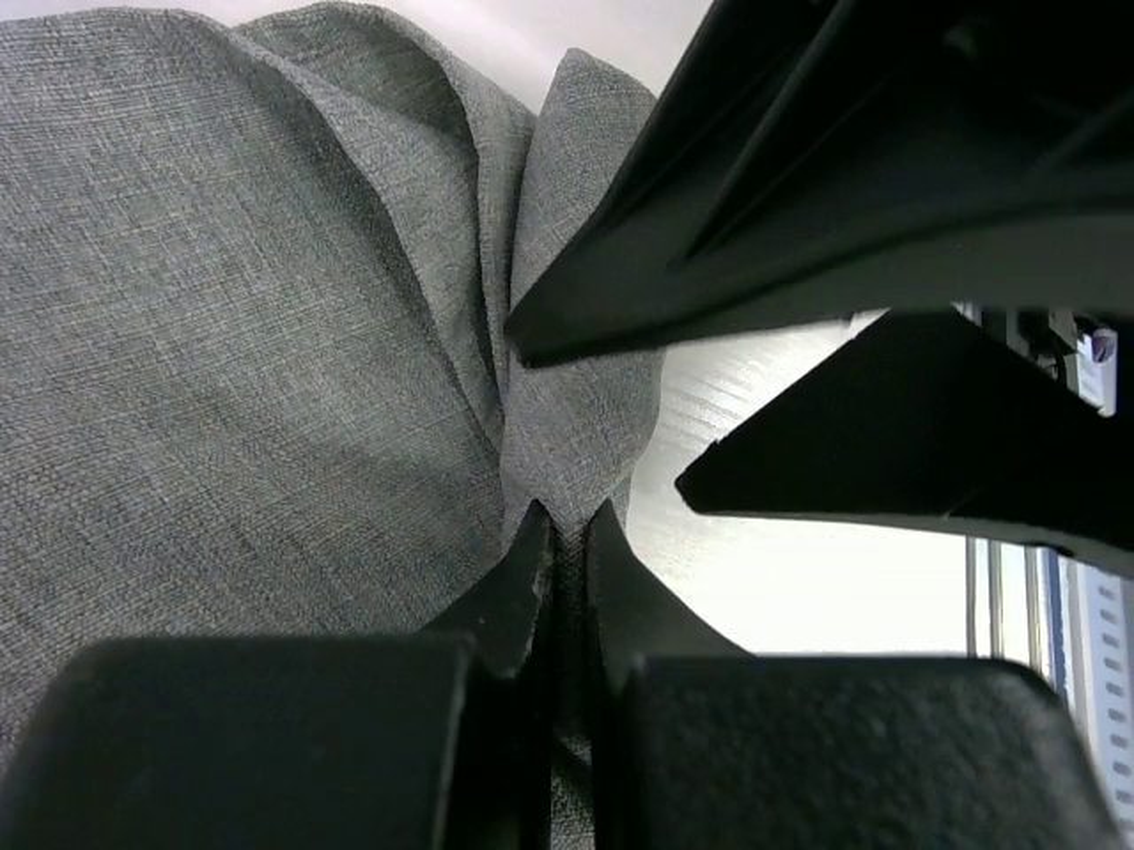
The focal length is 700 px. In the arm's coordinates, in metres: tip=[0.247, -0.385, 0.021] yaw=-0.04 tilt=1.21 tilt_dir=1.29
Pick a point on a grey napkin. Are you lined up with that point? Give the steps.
Grey napkin: at (229, 355)
Where the gripper would land if lowered vertically: (568, 514)
Offset right in the image ≈ -0.068 m
Offset up in the image ≈ 0.028 m
Image right, in the arm's axes = (cos(yaw), sin(yaw)) = (cos(-0.04), sin(-0.04)) = (0.999, -0.040)
Image up, in the arm's axes = (-sin(yaw), cos(yaw)) = (0.040, 0.999)
Move = offset right × image right + offset up × image up = -0.068 × (0.999, -0.040) + 0.028 × (0.040, 0.999) = (-0.067, 0.031) m
Target = tip + move = (0.247, -0.385) + (-0.067, 0.031) = (0.180, -0.354) m
Distance to move = √((-0.067)² + 0.031²) = 0.074 m
Lined up (within 0.02 m)? 0.074 ≥ 0.02, so no
